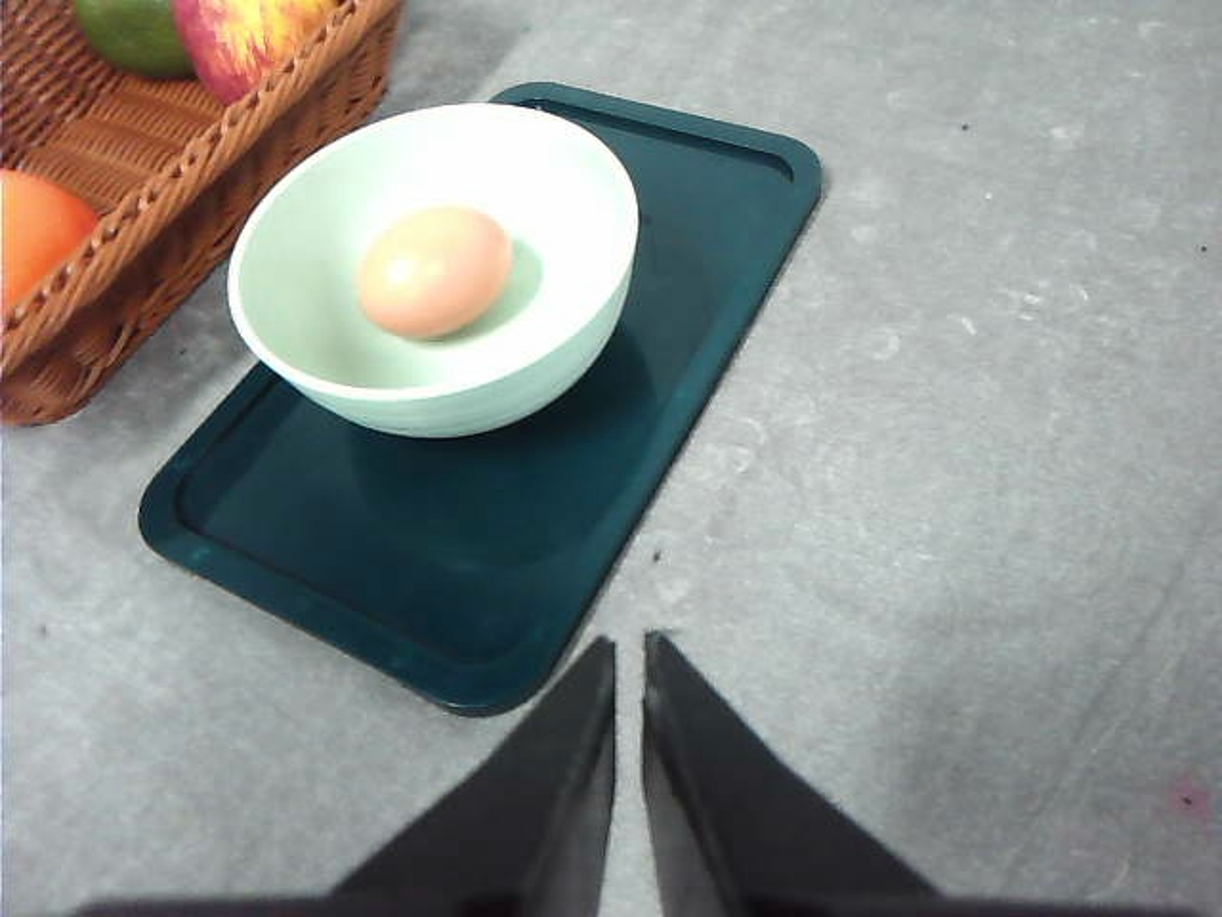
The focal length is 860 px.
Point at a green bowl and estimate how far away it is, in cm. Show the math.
Position in the image: (459, 392)
Edges: (230, 270), (631, 270)
Apparent span = 631 - 230 = 401 px
Physical span ≈ 12.7 cm
Distance = focal length · physical span / apparent span = 860 · 12.7 / 401 = 27.2 cm
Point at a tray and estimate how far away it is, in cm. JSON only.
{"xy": [478, 518], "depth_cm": 29.0}
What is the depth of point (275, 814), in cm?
24.9
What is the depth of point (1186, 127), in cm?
36.2
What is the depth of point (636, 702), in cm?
25.6
